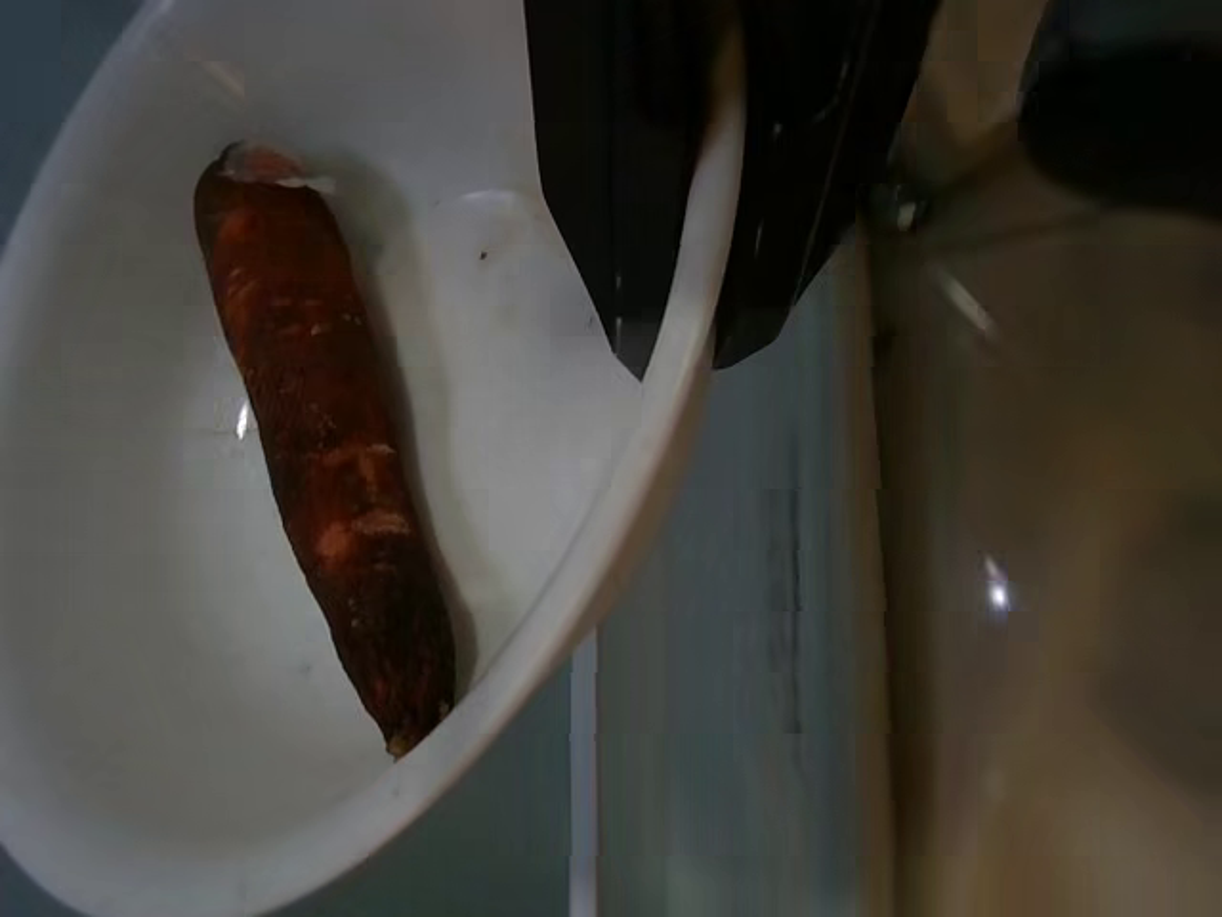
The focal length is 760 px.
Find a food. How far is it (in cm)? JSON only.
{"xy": [323, 461], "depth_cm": 12.1}
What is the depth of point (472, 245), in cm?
14.1
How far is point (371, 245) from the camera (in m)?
0.15
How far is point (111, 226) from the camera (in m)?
0.17
